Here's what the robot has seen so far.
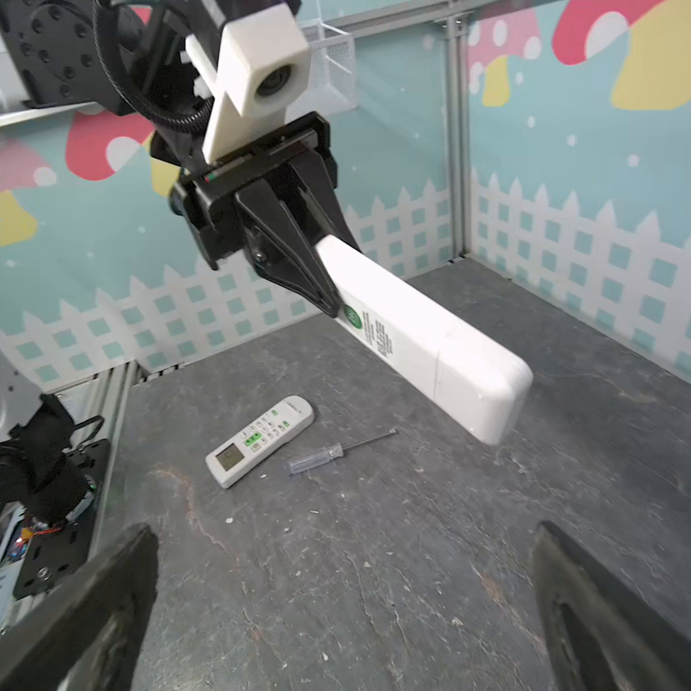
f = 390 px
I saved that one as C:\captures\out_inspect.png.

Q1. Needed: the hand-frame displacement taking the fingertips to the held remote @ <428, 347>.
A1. The move that takes the tool tip to the held remote @ <428, 347>, in its own frame, is 4.0 cm right, 0.3 cm up and 9.0 cm forward.

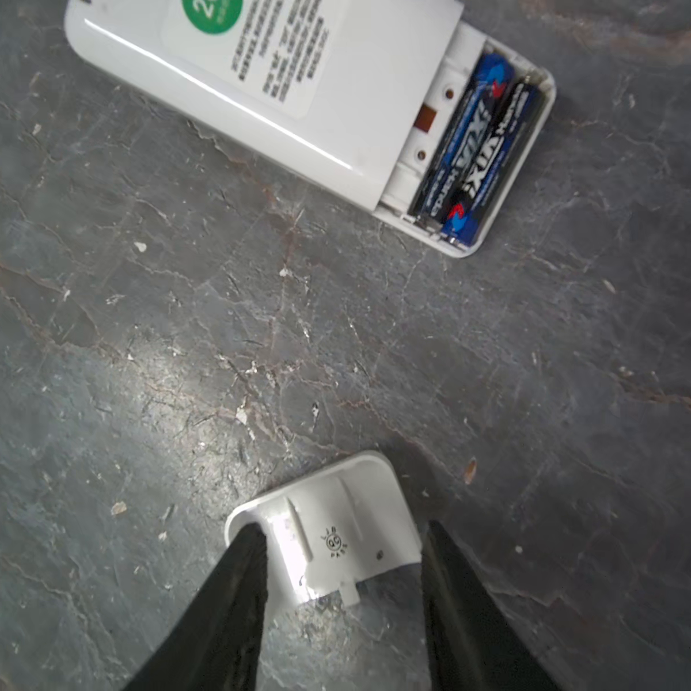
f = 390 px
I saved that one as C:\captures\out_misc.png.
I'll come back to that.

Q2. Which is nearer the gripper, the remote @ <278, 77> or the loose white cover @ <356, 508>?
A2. Looking at the loose white cover @ <356, 508> and the remote @ <278, 77>, the one closer to the robot's fingers is the loose white cover.

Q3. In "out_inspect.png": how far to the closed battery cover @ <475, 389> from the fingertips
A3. The gap between the jaw tips and the closed battery cover @ <475, 389> is about 9.1 cm.

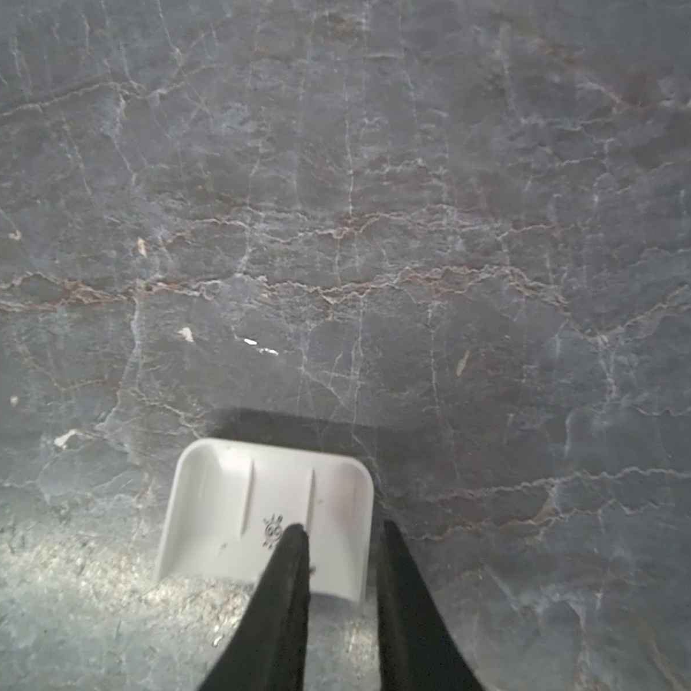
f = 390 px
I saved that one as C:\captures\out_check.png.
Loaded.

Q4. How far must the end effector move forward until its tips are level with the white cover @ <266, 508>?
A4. The gripper's remaining advance to be level with the white cover @ <266, 508> is 1.8 cm.

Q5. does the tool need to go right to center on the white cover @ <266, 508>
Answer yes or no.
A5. No

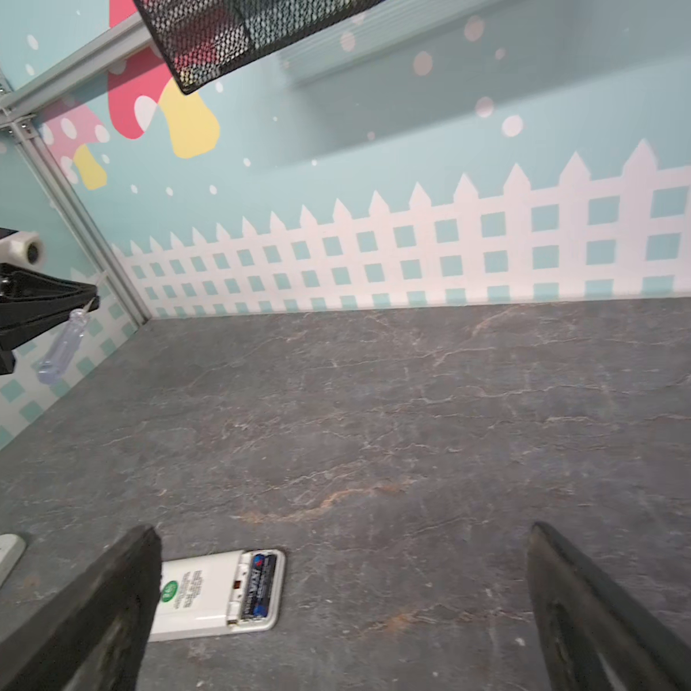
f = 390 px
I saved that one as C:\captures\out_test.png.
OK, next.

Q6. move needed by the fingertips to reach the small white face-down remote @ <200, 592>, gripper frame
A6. Using the gripper's own axes, the move from the fingertips to the small white face-down remote @ <200, 592> is 11.3 cm left, 23.0 cm down and 13.0 cm forward.

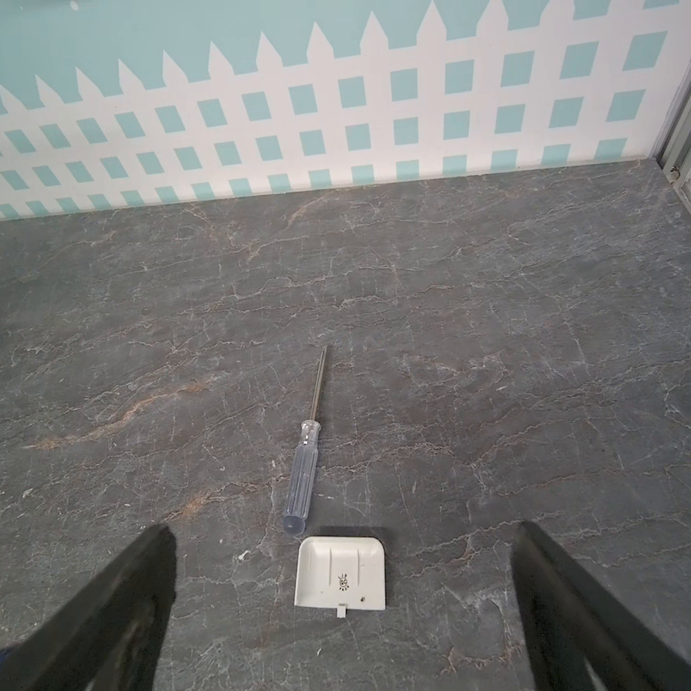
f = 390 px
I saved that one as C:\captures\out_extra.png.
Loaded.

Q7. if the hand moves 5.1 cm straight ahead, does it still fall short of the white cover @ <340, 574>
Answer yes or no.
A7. Yes

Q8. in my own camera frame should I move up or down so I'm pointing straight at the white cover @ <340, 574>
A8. In my own camera frame, to point at the white cover @ <340, 574> I have to go down.

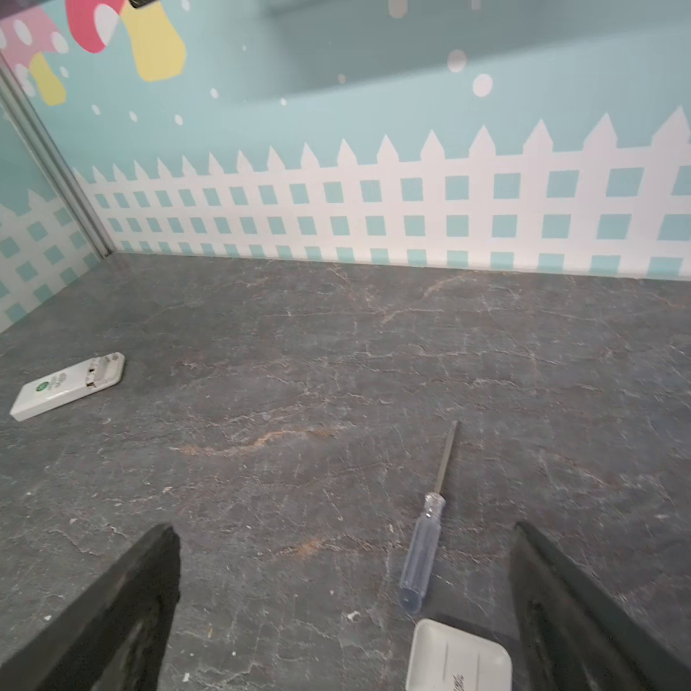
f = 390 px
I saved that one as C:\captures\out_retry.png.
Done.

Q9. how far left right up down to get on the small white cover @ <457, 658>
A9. The lateral and vertical move bringing the gripper in line with the small white cover @ <457, 658> is 6.8 cm right and 17.2 cm down.

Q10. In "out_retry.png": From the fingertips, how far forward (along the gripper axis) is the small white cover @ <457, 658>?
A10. The forward offset of the small white cover @ <457, 658> from the gripper's fingertips along the tool axis is 5.8 cm.

